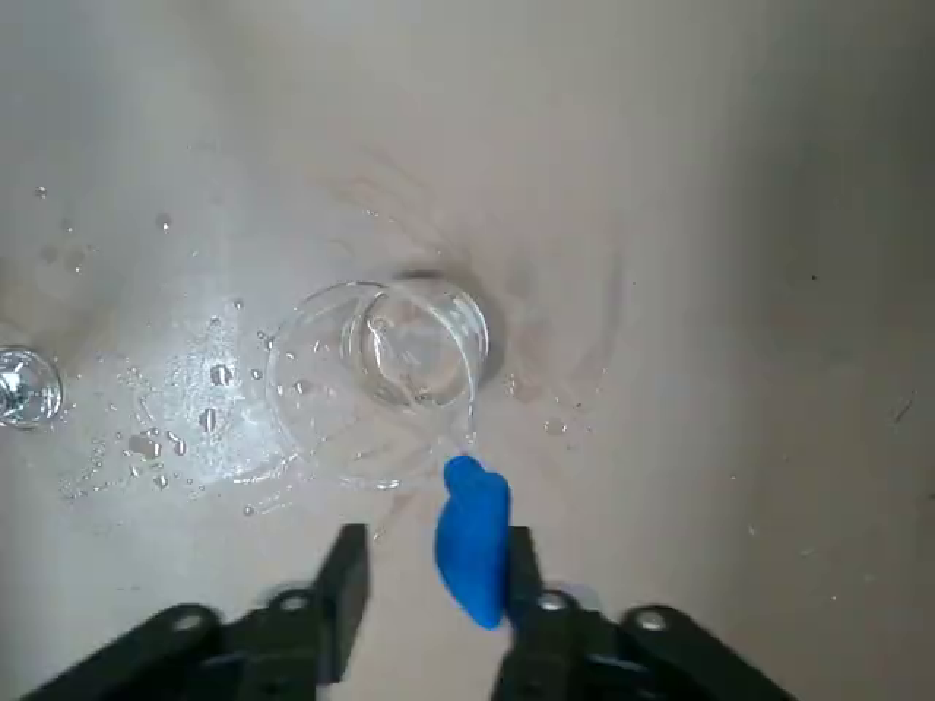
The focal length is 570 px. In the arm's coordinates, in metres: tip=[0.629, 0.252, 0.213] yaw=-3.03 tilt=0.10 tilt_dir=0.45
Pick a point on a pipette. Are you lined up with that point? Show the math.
Pipette: pixel (472, 536)
Where the gripper would land: (438, 550)
Gap right in the image ≈ 0.011 m
Gap up in the image ≈ 0.013 m
Image right, in the arm's axes = (cos(yaw), sin(yaw)) = (cos(-3.03), sin(-3.03)) = (-0.994, -0.111)
Image up, in the arm's axes = (-sin(yaw), cos(yaw)) = (0.111, -0.994)
Move = gap right * image right + gap up * image up = 0.011 * (-0.994, -0.111) + 0.013 * (0.111, -0.994) = (-0.009, -0.014) m
New position = tip + move = (0.629, 0.252) + (-0.009, -0.014) = (0.620, 0.238) m
Distance to move = sqrt((-0.009)^2 + (-0.014)^2) = 0.017 m
Lined up (within 0.02 m)? 0.017 < 0.02, so yes
